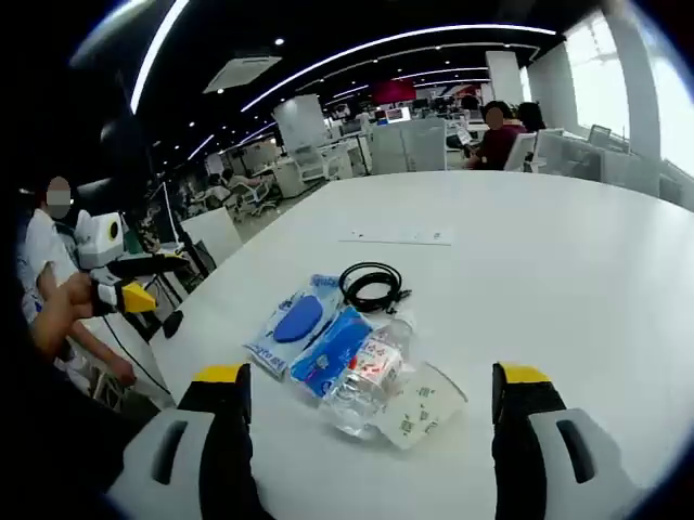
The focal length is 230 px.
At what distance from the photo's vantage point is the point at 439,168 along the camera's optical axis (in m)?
1.020

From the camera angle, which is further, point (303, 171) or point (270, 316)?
point (303, 171)

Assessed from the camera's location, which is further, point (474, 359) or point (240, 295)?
point (240, 295)

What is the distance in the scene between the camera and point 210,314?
49.4cm

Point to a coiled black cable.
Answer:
(371,284)

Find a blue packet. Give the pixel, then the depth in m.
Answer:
[332,349], 0.296 m

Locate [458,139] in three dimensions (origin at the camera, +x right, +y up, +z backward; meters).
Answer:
(1.041, 1.453, -2.202)

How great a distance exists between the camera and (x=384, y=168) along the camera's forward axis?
1198 mm

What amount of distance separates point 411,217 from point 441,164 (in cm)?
55.9

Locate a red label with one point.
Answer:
(374, 374)

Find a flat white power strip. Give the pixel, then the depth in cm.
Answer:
[395, 235], 57.8 cm

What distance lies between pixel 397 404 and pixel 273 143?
641.4cm

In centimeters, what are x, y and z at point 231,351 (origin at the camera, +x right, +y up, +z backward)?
(-27.2, -17.3, -37.7)

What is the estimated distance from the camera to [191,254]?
2.673ft

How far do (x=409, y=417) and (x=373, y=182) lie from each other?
0.998 metres

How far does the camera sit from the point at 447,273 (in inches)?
16.50

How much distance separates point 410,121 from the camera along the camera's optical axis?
40.13 inches

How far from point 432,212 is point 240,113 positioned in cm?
598.9

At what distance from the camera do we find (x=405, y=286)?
42.1 cm

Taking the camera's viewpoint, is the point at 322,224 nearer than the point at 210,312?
No

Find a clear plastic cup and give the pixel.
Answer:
[424, 405]

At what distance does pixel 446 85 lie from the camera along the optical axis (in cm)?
440.2
